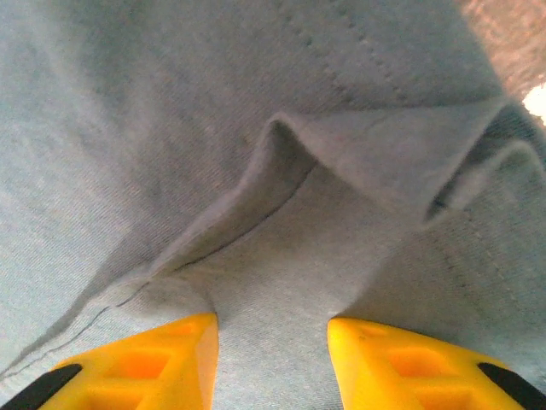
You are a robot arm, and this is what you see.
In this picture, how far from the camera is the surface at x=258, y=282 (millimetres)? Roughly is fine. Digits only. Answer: 85
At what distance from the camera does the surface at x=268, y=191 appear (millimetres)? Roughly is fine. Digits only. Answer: 69
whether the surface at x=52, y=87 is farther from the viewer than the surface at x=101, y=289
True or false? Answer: false
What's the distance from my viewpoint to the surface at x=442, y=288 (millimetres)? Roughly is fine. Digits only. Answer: 73
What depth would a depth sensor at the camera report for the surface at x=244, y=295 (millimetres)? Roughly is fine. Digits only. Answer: 89
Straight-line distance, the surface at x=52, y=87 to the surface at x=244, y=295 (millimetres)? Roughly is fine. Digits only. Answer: 65
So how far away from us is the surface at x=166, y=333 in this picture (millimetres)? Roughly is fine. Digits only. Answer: 77
